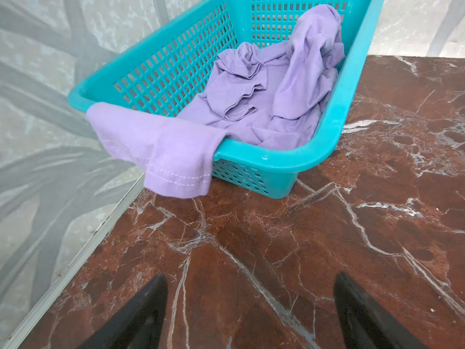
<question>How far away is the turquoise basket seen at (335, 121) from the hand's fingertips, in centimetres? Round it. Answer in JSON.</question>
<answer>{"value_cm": 10}</answer>
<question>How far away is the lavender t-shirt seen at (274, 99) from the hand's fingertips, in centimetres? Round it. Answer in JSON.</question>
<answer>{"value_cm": 21}</answer>
